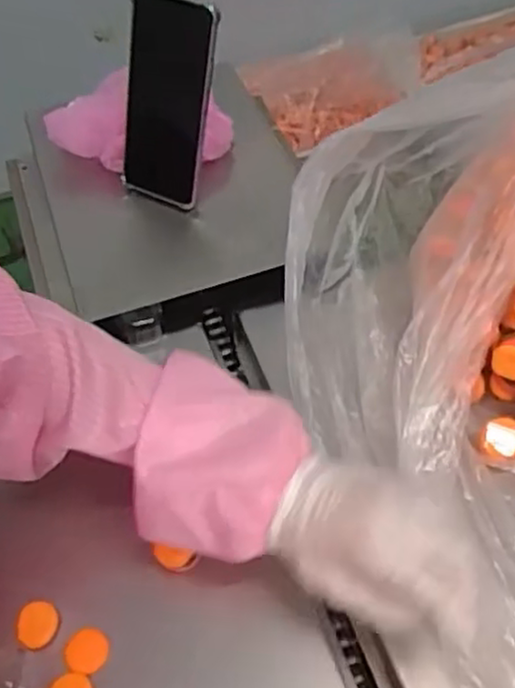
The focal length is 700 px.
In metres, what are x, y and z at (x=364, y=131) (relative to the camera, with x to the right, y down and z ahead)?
(0.077, -0.153, 0.523)

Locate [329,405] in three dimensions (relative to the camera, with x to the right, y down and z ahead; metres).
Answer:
(0.054, 0.046, 0.530)

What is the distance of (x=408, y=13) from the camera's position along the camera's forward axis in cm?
154.4

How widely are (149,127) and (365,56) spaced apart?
3.245 ft

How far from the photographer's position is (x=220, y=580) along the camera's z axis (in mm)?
475

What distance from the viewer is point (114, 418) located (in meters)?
0.40

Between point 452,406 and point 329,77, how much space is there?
116.1 centimetres

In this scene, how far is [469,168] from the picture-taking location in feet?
1.79

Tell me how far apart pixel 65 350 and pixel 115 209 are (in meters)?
0.29

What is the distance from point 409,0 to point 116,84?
3.319 ft

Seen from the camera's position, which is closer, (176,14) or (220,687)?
(220,687)

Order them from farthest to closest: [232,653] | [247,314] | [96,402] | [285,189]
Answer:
[285,189] → [247,314] → [232,653] → [96,402]

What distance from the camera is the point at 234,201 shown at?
2.660 ft

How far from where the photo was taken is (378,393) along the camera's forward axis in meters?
0.53

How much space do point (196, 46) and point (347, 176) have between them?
0.17 m

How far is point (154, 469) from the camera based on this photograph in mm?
393

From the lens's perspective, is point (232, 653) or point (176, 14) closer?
point (232, 653)

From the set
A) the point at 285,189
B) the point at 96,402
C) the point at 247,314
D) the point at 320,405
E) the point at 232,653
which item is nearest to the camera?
the point at 96,402

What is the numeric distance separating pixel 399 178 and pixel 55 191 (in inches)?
12.76

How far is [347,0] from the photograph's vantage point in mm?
1475

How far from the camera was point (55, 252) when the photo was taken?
2.596ft

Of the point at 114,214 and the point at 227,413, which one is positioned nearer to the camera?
the point at 227,413

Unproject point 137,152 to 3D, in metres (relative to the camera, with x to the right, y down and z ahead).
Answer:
(-0.112, -0.177, 0.659)
